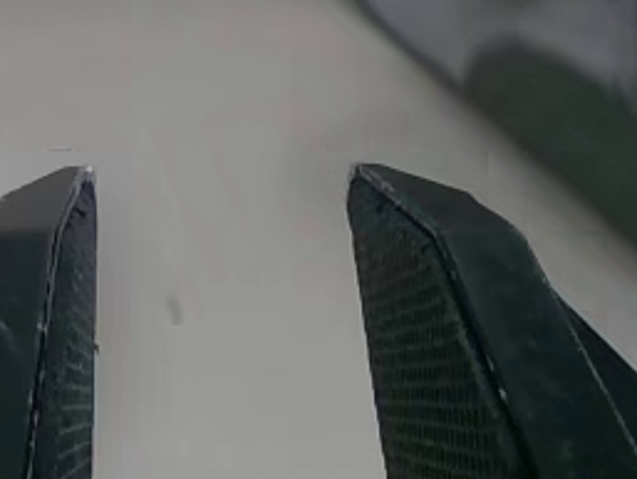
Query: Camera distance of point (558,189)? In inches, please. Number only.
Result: 7.1
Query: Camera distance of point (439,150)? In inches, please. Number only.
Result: 7.1
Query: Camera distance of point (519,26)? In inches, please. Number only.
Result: 6.9
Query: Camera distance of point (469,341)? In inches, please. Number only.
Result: 2.9
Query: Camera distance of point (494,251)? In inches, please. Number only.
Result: 3.3
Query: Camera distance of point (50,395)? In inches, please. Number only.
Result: 2.7
